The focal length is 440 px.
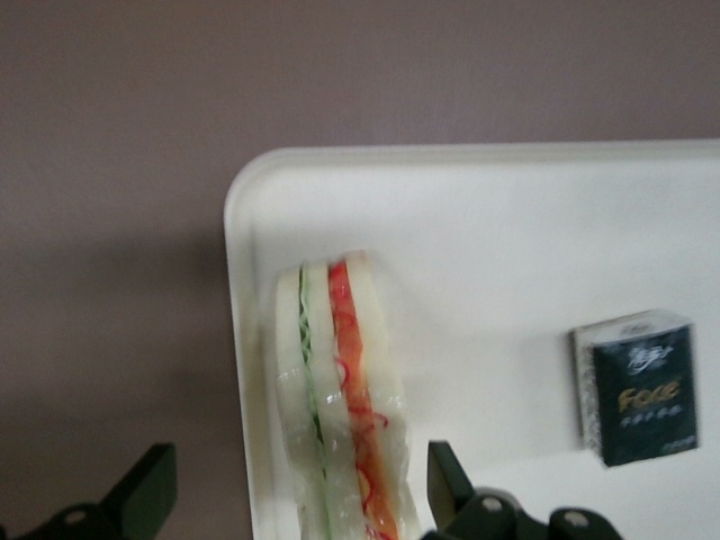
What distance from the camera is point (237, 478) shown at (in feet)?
0.831

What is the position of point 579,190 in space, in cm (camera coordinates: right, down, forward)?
(11.8, -4.6, 23.7)

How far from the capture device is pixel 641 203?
0.240 meters

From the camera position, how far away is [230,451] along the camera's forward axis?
0.250 meters

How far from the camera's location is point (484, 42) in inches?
8.75

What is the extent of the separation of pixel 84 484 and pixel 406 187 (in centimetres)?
24.7

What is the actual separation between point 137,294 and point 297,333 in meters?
0.104

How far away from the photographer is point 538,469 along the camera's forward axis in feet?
0.854

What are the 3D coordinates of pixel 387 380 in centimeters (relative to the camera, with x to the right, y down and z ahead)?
(1.0, 4.2, 17.3)

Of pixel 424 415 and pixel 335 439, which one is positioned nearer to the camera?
pixel 335 439

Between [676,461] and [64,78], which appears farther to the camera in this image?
[676,461]

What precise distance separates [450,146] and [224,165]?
0.118 m

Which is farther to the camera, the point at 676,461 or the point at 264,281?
the point at 676,461

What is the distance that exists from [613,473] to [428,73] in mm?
257

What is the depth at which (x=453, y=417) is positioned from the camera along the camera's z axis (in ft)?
0.826

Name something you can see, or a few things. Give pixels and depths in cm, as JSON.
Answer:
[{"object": "sandwich", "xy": [338, 394], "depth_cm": 16.8}, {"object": "cream tray", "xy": [506, 225], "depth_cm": 23.7}]

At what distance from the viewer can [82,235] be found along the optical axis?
225mm

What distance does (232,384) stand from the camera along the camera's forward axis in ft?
0.798
